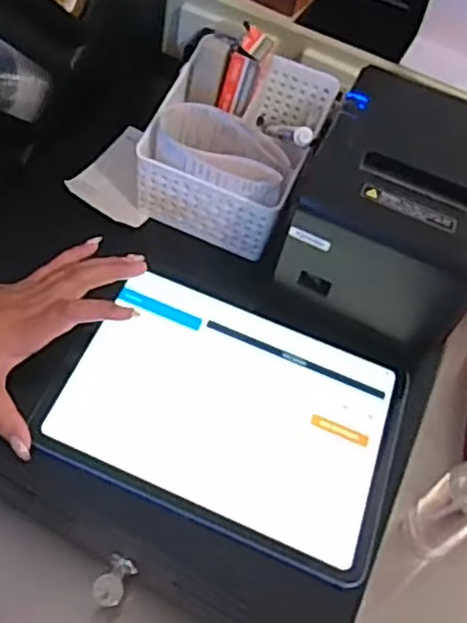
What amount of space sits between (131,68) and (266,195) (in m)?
0.378

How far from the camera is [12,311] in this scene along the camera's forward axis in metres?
0.501

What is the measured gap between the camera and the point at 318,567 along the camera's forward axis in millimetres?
481

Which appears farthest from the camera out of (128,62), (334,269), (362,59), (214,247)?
(128,62)

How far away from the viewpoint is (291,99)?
2.071ft

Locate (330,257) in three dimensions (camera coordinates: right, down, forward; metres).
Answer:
(0.073, -0.042, 0.529)

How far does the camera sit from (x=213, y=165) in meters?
0.538

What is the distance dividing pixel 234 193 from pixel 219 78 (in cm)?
11.9

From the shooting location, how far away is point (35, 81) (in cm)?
63.3

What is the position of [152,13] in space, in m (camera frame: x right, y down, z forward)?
(-0.095, -0.353, 0.785)

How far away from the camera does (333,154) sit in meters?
0.509

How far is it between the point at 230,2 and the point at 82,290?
1.371ft

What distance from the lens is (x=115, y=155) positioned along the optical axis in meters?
0.647

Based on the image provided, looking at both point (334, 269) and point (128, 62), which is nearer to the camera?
point (334, 269)

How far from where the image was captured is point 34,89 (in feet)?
2.084

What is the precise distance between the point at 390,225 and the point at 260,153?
0.449ft

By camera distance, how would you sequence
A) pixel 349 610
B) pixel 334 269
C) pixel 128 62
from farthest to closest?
pixel 128 62
pixel 334 269
pixel 349 610

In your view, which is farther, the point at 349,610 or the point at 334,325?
the point at 334,325

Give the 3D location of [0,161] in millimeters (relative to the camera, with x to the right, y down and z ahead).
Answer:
(-229, -147, 658)

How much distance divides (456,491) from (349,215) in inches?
8.50

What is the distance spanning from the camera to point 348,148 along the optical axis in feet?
1.659

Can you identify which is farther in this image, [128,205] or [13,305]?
[128,205]

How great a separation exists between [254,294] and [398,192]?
16.5 cm
